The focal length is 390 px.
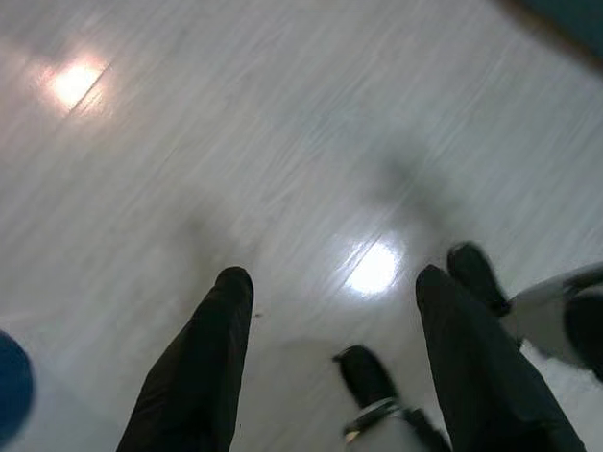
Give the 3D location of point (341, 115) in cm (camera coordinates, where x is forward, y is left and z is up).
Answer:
(65.9, -6.7, 18.6)

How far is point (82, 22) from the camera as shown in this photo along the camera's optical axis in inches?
27.72

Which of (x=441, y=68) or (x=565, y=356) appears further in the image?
(x=441, y=68)

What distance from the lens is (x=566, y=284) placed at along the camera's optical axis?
0.38 metres

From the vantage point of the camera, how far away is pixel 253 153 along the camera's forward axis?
666 mm

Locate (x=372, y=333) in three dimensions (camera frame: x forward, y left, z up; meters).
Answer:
(0.633, -0.114, -0.173)

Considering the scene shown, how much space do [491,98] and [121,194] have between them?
0.64 metres

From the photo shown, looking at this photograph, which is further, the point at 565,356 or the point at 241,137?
the point at 241,137

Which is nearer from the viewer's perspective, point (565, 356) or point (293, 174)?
point (565, 356)

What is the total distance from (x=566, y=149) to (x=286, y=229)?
0.47m

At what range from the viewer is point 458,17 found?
2.144 feet

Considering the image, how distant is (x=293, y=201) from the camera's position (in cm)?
65.4

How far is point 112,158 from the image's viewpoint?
2.232 feet

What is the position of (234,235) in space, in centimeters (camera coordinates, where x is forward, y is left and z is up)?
(65.6, 11.1, -1.6)

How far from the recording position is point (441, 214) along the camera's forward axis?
0.64 m

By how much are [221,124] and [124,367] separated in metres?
0.44

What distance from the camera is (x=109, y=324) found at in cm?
66.2

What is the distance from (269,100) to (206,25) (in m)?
0.18

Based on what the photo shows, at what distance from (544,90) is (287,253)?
0.50m

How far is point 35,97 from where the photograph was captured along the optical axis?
696mm

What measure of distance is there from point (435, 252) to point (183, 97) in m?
0.50
